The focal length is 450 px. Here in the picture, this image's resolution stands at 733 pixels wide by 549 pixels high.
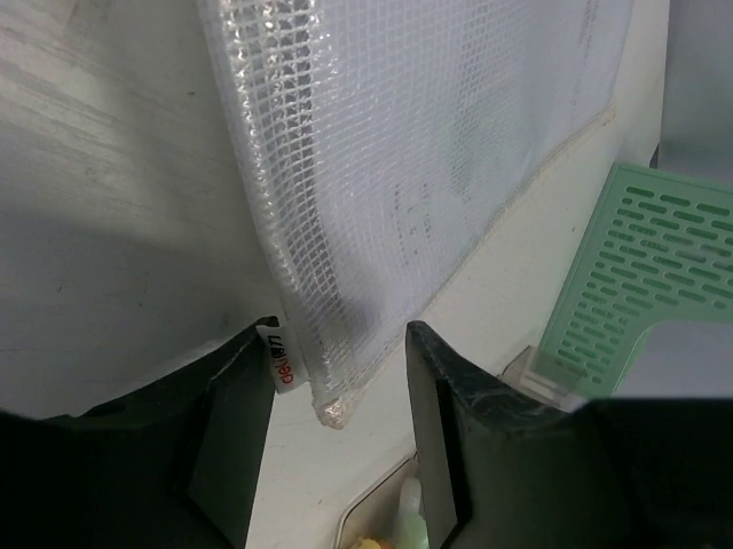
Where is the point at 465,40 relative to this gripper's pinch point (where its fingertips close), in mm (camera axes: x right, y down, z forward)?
(44, -103, 12)

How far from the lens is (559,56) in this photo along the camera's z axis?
24.2cm

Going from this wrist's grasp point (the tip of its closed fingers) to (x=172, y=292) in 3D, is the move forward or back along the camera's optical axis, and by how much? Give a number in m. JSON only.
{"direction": "back", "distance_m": 0.025}

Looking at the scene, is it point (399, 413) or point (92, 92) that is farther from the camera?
point (399, 413)

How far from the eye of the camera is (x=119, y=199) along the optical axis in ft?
0.34

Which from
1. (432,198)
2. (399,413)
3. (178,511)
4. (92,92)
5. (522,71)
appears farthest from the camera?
(399,413)

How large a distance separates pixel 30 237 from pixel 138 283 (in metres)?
0.03

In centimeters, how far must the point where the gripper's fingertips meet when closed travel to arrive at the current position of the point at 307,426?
7.7

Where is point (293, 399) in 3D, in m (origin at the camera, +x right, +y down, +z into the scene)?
(-0.027, 0.051, 0.189)

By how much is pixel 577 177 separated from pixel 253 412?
1.228 feet

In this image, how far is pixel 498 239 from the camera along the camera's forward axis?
30.0 cm

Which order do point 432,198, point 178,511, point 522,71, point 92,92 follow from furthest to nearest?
1. point 522,71
2. point 432,198
3. point 92,92
4. point 178,511

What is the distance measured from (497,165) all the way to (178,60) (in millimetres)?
172

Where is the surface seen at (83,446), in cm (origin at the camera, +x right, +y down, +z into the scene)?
(-2.8, 1.7, 4.6)

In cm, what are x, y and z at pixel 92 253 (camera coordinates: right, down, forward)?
(-6.2, -0.6, 10.4)

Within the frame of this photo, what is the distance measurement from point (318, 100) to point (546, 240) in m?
0.33

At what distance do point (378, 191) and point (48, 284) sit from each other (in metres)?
0.10

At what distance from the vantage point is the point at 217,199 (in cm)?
12.4

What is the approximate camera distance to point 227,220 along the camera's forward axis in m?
0.13

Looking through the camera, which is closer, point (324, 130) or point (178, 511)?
point (178, 511)

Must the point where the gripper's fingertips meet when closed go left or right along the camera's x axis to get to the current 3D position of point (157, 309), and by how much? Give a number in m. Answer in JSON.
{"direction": "left", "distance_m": 0.050}

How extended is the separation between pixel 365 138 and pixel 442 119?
4.8 cm

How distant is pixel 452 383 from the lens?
3.52 inches

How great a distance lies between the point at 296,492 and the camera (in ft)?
0.72

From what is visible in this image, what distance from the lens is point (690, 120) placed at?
1.911 feet

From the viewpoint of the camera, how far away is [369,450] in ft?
0.88

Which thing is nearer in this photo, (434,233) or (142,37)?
(142,37)
